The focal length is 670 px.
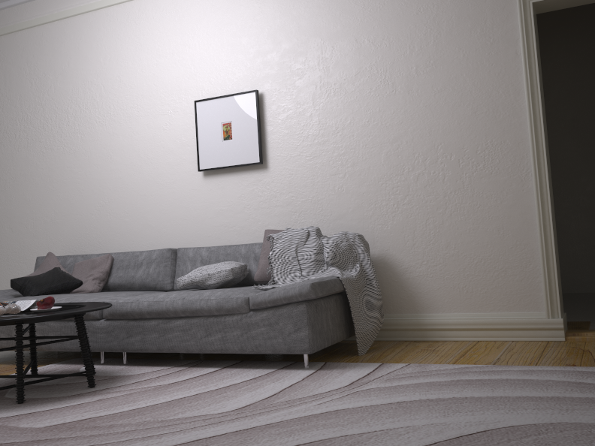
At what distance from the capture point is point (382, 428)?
2.50m

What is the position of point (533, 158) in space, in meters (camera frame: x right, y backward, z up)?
(1.51, -4.26, 0.42)

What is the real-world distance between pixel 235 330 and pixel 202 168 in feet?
5.88

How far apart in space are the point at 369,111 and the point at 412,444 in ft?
9.59

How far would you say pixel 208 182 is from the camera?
5340mm

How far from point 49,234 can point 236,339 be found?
2.95m

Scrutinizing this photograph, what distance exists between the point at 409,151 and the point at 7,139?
394 centimetres

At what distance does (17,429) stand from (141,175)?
10.0ft

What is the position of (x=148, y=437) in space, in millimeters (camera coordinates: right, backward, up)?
(-573, -2587, -823)

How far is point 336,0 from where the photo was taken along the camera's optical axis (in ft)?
16.0

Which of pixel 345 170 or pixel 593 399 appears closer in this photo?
pixel 593 399

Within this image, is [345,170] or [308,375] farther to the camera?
[345,170]

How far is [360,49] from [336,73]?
0.25m

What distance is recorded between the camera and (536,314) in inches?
168

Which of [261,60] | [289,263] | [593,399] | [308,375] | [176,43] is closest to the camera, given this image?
[593,399]

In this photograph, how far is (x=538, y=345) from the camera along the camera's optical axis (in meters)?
4.11

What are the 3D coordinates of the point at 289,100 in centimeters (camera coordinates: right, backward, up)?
(-6, -503, 93)

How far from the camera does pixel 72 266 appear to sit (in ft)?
18.0

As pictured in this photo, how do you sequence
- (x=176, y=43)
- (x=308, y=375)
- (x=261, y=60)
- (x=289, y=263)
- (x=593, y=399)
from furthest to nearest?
(x=176, y=43), (x=261, y=60), (x=289, y=263), (x=308, y=375), (x=593, y=399)

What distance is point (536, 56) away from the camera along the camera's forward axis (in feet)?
14.0

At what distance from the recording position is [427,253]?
459 centimetres

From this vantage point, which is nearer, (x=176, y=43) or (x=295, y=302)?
(x=295, y=302)

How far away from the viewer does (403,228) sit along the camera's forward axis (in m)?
4.66
